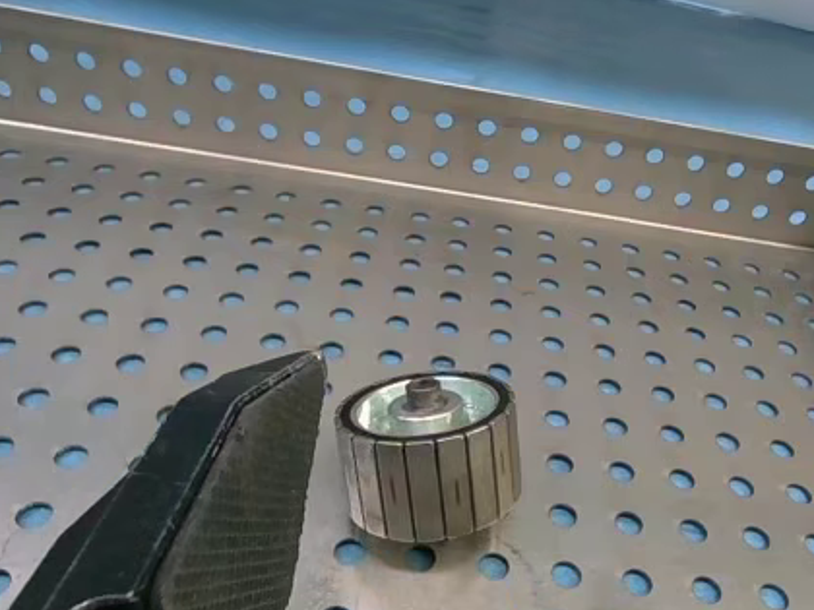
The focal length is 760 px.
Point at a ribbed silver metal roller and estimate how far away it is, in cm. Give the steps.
Location: (425, 438)
Edge pixels: (344, 465), (517, 449)
Apparent span = √((517 − 344)² + (465 − 449)²) = 174 px
Real span ≈ 3.4 cm
Depth = focal length × real span / apparent span = 760 × 3.4 / 174 = 14.9 cm
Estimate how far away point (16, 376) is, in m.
0.169
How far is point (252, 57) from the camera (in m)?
0.256
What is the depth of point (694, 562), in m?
0.161
